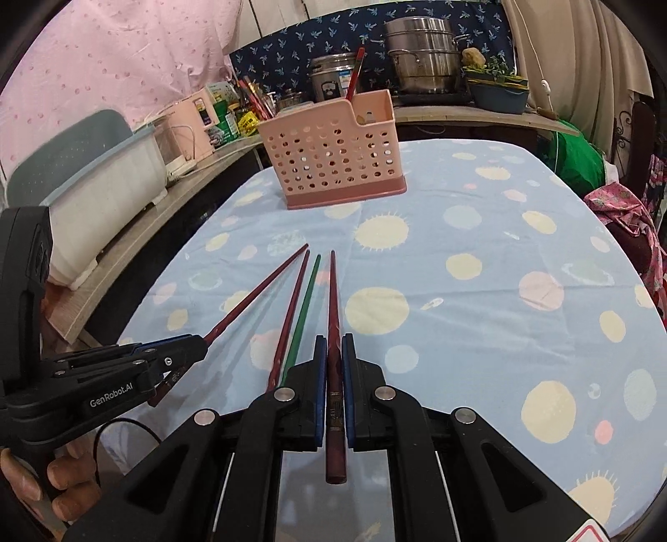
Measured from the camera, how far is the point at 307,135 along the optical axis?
11.76 inches

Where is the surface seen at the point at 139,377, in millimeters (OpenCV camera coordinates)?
(-93, 46, 90)

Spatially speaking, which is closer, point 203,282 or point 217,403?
point 217,403

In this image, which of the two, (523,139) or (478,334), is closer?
(478,334)

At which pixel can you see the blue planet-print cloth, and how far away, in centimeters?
[479, 292], 19.6 centimeters

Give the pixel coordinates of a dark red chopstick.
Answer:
[334, 333]

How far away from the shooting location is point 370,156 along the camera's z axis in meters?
0.313

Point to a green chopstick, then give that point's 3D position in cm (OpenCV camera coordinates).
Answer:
[302, 316], at (-3.0, 3.2, 22.8)

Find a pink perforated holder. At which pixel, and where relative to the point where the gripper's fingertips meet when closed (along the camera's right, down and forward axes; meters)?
(333, 158), offset (-0.003, -0.199, 0.190)

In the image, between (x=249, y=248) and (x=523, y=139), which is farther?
(x=523, y=139)

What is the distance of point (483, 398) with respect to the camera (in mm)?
136

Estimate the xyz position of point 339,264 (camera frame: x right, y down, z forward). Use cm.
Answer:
(0.5, -1.6, 26.6)

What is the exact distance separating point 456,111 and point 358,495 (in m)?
0.913

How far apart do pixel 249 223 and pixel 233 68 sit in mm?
1305

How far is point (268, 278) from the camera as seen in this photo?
10.67 inches

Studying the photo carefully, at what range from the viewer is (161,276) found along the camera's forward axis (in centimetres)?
35.9

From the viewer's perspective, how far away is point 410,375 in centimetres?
16.5

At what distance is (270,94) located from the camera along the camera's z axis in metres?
1.035

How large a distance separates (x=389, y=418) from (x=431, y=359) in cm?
11.6

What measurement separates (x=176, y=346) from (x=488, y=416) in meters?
0.208

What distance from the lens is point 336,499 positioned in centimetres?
11.4
